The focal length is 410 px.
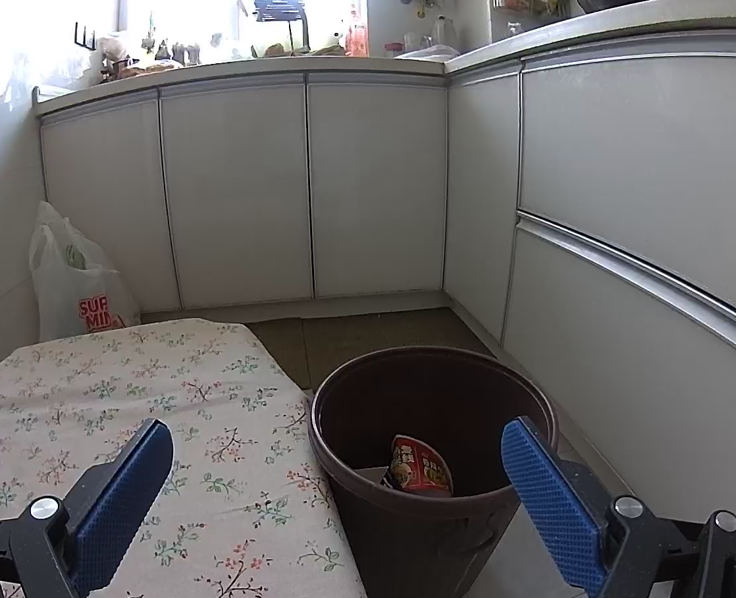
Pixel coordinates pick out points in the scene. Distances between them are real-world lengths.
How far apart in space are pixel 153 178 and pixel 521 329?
1.014 m

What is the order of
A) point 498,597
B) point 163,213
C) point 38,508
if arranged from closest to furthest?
point 38,508 < point 498,597 < point 163,213

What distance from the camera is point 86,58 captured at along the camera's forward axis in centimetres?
105.3

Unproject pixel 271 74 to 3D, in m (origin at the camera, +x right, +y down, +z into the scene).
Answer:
(-0.248, -0.604, 0.951)

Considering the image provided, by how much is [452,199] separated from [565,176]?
0.524 m

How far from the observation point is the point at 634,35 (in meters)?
0.395

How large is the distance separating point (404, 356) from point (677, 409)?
392 millimetres

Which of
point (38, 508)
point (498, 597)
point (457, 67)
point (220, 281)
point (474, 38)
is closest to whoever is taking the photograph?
point (38, 508)

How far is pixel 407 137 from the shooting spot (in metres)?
1.091

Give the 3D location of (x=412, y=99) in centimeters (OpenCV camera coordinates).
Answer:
(13.3, -56.4, 105.3)

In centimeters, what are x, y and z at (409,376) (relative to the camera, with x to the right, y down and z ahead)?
(5.5, 10.0, 52.3)

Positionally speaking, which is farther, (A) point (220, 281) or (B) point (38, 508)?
(A) point (220, 281)

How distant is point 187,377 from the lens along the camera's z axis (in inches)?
19.54

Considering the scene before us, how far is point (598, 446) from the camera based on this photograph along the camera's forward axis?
0.578 meters

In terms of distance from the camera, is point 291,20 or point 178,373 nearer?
point 178,373

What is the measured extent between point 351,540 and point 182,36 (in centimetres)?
184.4

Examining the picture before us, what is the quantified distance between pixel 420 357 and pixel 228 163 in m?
0.800

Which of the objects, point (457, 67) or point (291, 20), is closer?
point (457, 67)

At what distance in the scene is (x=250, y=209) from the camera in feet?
3.530

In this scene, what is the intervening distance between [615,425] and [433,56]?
123.2 cm

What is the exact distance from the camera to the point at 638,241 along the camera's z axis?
488mm

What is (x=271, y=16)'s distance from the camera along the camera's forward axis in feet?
3.793

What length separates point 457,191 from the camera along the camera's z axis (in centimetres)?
111.5
